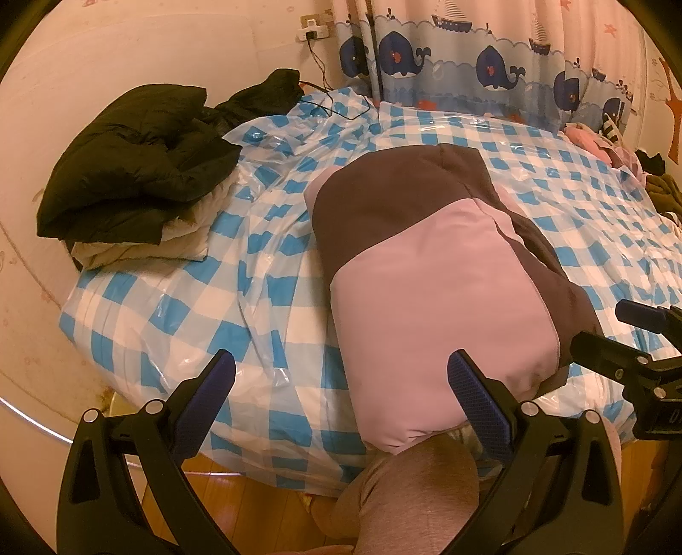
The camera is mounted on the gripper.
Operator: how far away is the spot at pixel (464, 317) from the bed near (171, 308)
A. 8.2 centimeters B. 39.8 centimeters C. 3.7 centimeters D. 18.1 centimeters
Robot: B. 39.8 centimeters
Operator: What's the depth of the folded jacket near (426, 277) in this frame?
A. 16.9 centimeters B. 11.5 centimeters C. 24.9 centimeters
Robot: C. 24.9 centimeters
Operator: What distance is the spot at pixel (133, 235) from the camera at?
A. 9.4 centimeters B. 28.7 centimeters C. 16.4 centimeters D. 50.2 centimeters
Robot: B. 28.7 centimeters
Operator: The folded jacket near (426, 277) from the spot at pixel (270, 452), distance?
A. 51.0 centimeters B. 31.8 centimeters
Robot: B. 31.8 centimeters
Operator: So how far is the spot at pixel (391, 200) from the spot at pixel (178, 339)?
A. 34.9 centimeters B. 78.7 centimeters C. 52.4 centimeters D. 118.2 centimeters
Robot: A. 34.9 centimeters
